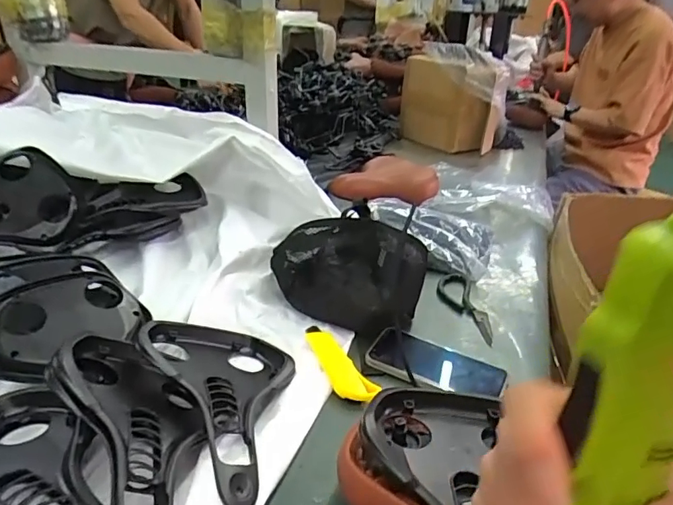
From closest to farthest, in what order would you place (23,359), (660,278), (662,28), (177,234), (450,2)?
(660,278), (23,359), (177,234), (662,28), (450,2)

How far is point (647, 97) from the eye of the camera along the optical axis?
1.574m

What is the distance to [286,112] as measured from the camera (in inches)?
51.66

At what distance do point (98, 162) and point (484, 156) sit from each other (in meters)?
1.036

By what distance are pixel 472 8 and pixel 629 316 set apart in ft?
8.152

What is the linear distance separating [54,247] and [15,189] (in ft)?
0.345

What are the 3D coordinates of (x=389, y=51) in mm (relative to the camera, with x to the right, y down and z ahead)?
(185, -708, 1731)

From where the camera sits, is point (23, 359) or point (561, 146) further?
point (561, 146)

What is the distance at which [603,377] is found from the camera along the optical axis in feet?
0.583

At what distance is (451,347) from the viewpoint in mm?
646

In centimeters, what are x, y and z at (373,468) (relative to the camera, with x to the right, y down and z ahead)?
(3.0, 17.4, 39.3)

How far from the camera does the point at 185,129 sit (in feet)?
2.876

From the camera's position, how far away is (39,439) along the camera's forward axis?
440 mm

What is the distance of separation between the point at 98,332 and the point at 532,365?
0.520 metres

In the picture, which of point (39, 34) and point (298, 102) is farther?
point (298, 102)

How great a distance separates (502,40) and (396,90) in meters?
0.679

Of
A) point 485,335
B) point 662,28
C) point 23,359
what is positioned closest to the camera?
point 23,359

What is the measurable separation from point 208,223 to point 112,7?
44.82 inches

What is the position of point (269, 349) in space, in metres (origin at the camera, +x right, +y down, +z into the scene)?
(-0.084, 0.121, 0.612)

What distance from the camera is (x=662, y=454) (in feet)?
0.602

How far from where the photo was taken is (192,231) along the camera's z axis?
825mm

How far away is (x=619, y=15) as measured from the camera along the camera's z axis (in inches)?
63.27

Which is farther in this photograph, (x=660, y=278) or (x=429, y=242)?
(x=429, y=242)
